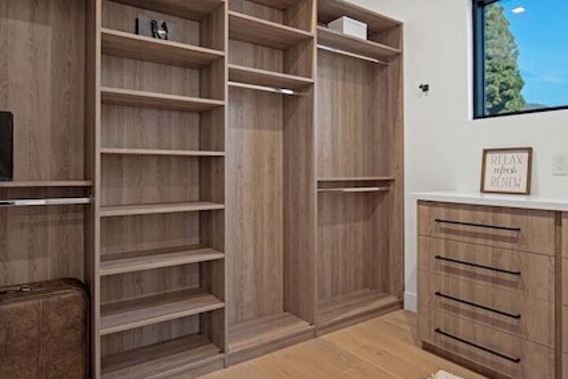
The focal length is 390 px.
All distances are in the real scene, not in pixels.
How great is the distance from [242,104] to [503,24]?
1.91 m

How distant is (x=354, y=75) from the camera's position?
328cm

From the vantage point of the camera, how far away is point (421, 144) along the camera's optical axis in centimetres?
304

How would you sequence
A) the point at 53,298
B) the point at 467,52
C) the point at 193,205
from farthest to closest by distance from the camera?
the point at 467,52, the point at 193,205, the point at 53,298

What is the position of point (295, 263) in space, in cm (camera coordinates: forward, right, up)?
(287, 9, -53)

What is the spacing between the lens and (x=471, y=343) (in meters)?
2.25

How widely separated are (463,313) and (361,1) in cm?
268

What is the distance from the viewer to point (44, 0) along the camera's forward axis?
2057 mm

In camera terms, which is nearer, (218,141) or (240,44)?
(218,141)

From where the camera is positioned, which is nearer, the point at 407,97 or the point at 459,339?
the point at 459,339

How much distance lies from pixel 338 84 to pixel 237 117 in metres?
0.97

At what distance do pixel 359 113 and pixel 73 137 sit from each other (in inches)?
85.5

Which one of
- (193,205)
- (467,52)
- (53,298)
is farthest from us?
(467,52)

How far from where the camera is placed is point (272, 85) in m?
2.79

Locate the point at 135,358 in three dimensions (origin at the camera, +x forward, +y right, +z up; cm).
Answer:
(229, -82, -93)

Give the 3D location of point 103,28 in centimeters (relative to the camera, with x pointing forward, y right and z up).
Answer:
(203, -94, 84)

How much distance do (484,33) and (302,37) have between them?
4.39 ft

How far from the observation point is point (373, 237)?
3.42 m

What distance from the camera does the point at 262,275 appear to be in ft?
9.62

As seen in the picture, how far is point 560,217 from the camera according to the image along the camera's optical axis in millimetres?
1842

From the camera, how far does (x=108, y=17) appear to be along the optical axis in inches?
87.7

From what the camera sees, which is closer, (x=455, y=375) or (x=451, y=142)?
(x=455, y=375)

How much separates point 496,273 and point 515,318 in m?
0.23
